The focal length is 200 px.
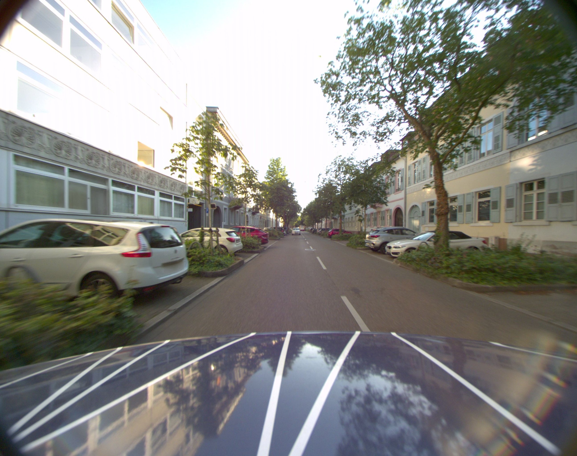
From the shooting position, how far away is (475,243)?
9.40m

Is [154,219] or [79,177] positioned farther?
[154,219]

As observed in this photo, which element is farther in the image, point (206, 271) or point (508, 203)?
point (508, 203)

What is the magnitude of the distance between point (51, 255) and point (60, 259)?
29 centimetres

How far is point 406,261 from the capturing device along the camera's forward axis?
8341 mm

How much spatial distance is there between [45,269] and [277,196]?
20.7 m

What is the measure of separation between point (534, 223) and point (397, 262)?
699cm

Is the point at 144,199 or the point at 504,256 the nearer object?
the point at 504,256

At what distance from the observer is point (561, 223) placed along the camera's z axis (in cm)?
851

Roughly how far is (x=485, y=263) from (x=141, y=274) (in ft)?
27.8

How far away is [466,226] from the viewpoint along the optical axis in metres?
13.3

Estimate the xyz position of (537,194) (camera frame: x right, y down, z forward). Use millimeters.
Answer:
(11605, -1696, 9476)

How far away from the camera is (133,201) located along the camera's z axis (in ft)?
37.0

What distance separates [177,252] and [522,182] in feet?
50.2

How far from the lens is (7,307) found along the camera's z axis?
2145 millimetres

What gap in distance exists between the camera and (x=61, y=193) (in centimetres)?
788

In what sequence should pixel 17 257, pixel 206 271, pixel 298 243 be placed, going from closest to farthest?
pixel 17 257
pixel 206 271
pixel 298 243

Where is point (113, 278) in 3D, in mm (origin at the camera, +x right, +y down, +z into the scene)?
(-3062, 836, 3522)

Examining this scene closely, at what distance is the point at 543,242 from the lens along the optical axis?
358 inches

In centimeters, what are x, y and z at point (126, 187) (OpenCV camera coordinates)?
(-894, -234, 1113)

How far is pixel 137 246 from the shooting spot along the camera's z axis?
148 inches

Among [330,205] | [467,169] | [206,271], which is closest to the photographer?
[206,271]

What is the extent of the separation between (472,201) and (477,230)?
1933 millimetres
